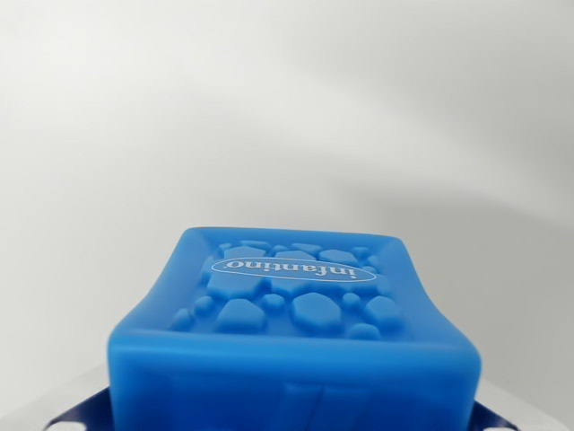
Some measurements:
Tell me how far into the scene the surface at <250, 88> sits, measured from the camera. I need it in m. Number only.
0.182
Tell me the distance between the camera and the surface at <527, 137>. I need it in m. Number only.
0.187
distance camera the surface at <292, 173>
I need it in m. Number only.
0.191
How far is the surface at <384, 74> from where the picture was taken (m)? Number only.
0.181
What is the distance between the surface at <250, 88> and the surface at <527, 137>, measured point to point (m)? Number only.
0.115
